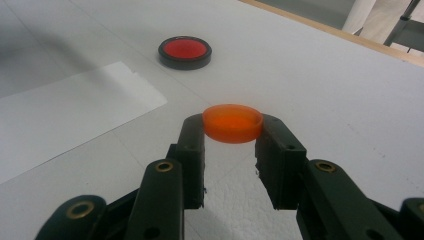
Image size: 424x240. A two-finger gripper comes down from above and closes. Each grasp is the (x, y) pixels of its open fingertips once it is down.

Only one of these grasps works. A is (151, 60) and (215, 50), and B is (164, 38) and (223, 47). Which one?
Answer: A

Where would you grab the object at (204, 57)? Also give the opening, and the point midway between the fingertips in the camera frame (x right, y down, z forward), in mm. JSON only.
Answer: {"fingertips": [[150, 54], [218, 55]], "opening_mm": 90, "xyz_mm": [-35, -86, 287]}

